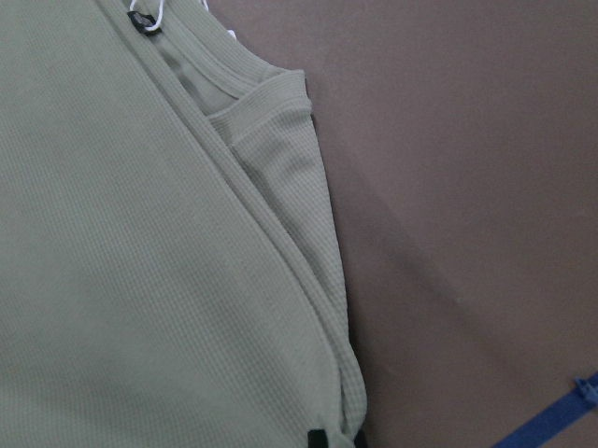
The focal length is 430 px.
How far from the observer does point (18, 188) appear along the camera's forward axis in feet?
0.78

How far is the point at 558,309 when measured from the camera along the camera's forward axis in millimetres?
184

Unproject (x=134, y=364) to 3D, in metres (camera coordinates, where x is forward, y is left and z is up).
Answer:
(0.196, 0.076, -0.065)

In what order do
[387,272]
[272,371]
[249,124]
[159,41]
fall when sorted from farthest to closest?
[159,41], [249,124], [387,272], [272,371]

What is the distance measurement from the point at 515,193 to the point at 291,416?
0.448ft

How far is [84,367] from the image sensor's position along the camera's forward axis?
206mm

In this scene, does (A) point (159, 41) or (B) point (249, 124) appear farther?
(A) point (159, 41)

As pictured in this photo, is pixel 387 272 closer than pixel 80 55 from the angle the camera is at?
Yes

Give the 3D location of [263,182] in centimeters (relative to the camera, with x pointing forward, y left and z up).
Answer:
(21.4, 1.8, 2.0)

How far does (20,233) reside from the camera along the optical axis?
232 mm

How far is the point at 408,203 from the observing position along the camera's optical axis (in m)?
0.20

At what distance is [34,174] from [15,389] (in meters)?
0.11

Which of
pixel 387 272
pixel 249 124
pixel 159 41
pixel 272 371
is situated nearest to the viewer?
pixel 272 371

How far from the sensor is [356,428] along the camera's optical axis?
16.5 centimetres

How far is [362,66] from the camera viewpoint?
0.22 metres

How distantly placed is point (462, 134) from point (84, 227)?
194 millimetres

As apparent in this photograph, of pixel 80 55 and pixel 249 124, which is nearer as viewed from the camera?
pixel 249 124

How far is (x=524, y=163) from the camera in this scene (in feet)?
0.65

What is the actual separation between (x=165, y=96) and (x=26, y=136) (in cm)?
8.6

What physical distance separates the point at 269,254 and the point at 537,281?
11.7cm

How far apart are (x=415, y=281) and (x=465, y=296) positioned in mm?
22

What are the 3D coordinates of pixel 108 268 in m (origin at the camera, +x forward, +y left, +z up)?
(0.212, 0.094, -0.023)

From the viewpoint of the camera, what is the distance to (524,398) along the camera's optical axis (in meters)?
0.18
